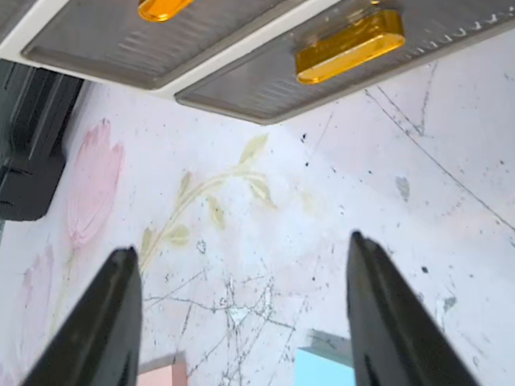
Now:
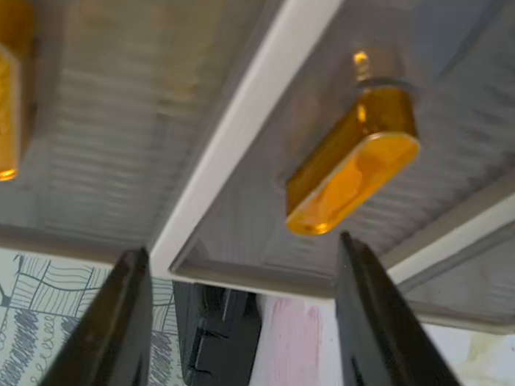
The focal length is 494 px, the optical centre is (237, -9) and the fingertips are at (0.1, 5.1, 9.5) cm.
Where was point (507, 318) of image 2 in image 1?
[271, 114]
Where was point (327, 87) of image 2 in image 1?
out of view
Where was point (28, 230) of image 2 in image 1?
out of view
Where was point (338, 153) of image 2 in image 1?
out of view
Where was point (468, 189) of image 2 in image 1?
[268, 5]
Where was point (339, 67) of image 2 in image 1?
out of view
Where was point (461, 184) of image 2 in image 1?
[265, 1]
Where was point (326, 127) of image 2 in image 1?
out of view
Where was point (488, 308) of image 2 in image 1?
[259, 105]
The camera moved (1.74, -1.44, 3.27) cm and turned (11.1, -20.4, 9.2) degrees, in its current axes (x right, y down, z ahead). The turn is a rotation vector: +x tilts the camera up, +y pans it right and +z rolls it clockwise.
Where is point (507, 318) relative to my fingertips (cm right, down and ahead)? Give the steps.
In image 1: (271, 114)
Lens distortion: small, but non-square pixels can throw off triangulation
Depth ≈ 18.4 cm
Right of the camera ≈ 10.1 cm
Down from the camera ≈ 11.4 cm
Offset = (right, down, depth) − fingertips = (10.1, 11.4, 18.4) − (0.1, 5.1, 9.5) = (10.0, 6.3, 8.9) cm
Between the fingers? no
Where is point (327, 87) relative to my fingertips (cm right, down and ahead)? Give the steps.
In image 1: out of view, so can't triangulate
Depth ≈ 9.7 cm
Right of the camera = (x − centre x) × depth / focal length = (327 − 237) × 9.7 / 494 = 1.8 cm
Down from the camera = (y − centre y) × depth / focal length = (87 − (-9)) × 9.7 / 494 = 1.9 cm
Offset = (right, down, depth) − fingertips = (1.8, 1.9, 9.7) − (0.1, 5.1, 9.5) = (1.7, -3.2, 0.2) cm
Between the fingers? no
